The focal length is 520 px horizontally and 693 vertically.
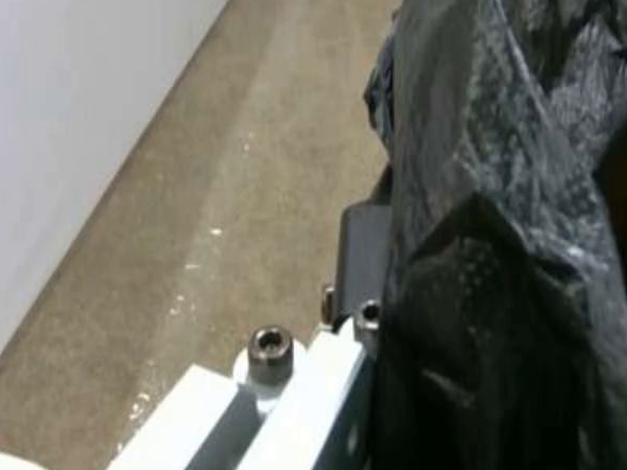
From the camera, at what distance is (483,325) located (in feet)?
0.269

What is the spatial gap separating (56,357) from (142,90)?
1.325 ft

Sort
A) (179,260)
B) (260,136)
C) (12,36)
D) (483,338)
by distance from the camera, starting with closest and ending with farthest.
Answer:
(483,338) → (12,36) → (179,260) → (260,136)

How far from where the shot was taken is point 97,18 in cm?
77.3

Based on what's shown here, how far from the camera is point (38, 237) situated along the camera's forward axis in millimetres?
680

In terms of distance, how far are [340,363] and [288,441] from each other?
0.060ft

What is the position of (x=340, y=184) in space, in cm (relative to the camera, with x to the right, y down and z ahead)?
(4.9, -6.7, 89.3)

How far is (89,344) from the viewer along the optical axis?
26.48 inches

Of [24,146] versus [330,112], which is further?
[330,112]

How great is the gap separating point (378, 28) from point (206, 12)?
1.454 feet

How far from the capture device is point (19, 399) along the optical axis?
62.3cm

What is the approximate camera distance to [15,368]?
2.127 ft

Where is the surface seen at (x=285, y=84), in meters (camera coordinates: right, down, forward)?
(-0.056, -0.246, 1.127)

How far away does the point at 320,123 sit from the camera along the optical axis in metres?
1.021

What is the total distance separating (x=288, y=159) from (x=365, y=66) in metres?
0.371

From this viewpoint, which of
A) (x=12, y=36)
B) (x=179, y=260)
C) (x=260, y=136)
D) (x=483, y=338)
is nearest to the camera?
(x=483, y=338)

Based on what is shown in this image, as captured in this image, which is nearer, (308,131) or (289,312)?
(289,312)

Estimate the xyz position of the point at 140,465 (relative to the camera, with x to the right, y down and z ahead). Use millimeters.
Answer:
(-26, 26, 83)

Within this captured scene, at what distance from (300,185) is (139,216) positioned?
0.834 feet

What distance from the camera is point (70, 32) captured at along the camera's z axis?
712mm

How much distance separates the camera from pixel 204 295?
72.5 cm

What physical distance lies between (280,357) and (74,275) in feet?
2.340

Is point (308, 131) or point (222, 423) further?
point (308, 131)
